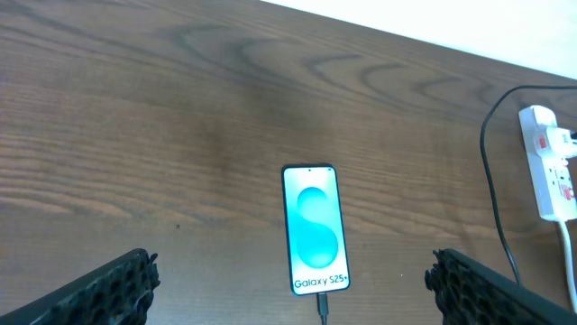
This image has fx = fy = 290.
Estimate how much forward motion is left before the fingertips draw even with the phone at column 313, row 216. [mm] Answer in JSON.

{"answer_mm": 236}

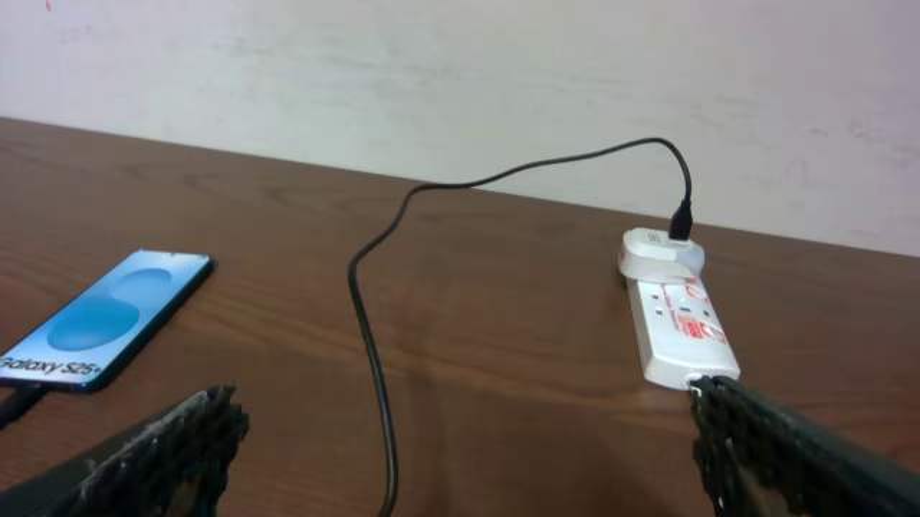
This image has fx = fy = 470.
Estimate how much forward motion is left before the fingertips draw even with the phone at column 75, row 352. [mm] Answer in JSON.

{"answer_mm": 182}

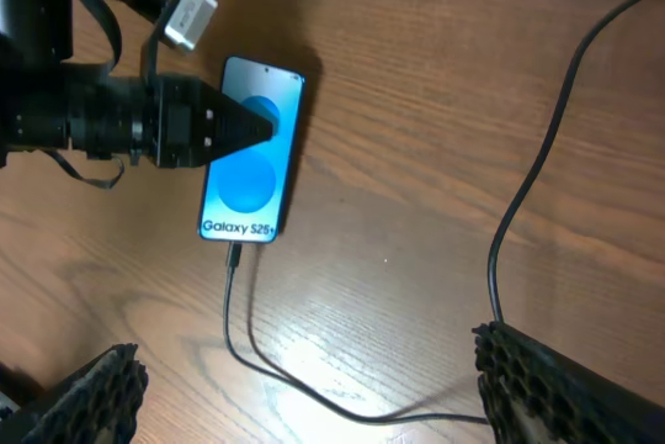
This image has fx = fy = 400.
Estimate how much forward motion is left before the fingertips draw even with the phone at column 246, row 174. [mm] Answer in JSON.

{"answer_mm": 267}

